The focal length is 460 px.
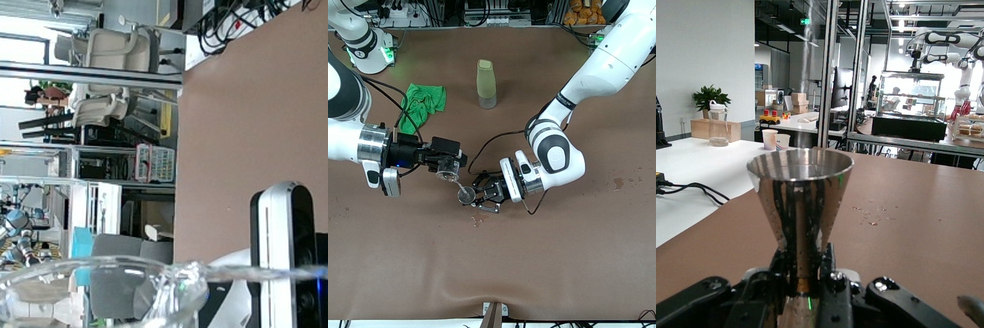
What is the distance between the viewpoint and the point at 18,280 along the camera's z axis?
0.441ft

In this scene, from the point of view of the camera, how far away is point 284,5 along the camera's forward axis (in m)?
0.894

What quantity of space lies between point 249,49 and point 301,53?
0.203m

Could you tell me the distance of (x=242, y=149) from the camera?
101.4 cm

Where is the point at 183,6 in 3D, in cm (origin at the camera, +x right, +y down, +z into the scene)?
(5.4, -43.8, 131.5)

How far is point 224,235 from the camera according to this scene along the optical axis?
108.0cm

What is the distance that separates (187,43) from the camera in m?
1.427

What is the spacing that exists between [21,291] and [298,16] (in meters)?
0.809

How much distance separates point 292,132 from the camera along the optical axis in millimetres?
829

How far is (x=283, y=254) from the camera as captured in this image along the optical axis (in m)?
0.255

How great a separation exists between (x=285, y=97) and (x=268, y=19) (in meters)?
0.191

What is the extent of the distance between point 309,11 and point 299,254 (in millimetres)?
649

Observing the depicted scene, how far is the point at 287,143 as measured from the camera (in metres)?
0.845

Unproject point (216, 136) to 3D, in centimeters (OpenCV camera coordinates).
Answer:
(12.8, -6.8, 115.7)

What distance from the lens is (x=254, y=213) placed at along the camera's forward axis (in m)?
0.283

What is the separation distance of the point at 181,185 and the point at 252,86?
483 mm

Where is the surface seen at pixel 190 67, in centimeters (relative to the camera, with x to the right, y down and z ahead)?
(7.7, -27.7, 135.8)
